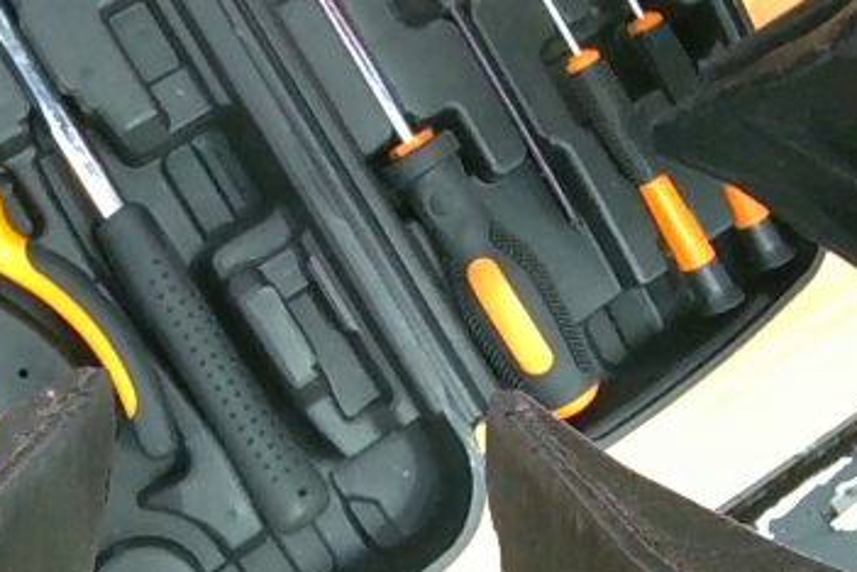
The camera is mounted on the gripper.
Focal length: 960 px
Between the case @ <206, 79> and the image centre, which has the larger pixel x-coordinate, the object or the centre? Format: JSON
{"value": "the centre"}
Turned upside down by a half turn, would the image show the case @ <206, 79> in its right half? Format: JSON
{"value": "yes"}
